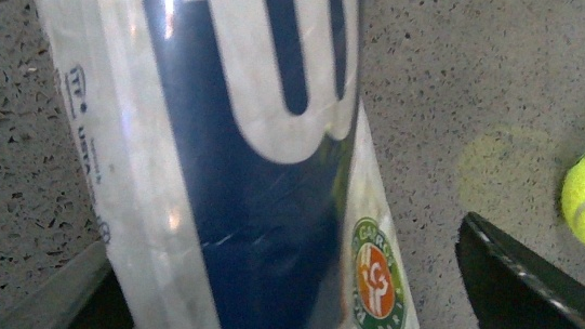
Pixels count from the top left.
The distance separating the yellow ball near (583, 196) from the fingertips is 179 mm.
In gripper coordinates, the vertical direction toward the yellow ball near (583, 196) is down.
